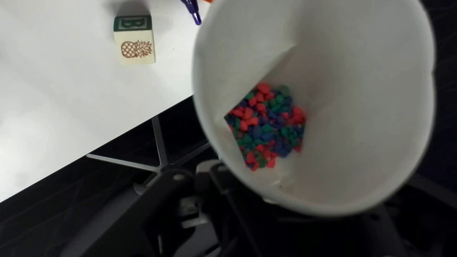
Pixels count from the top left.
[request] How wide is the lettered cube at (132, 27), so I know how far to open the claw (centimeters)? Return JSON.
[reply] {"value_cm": 3.0}
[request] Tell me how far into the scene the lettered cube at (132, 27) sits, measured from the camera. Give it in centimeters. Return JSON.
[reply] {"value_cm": 23.5}
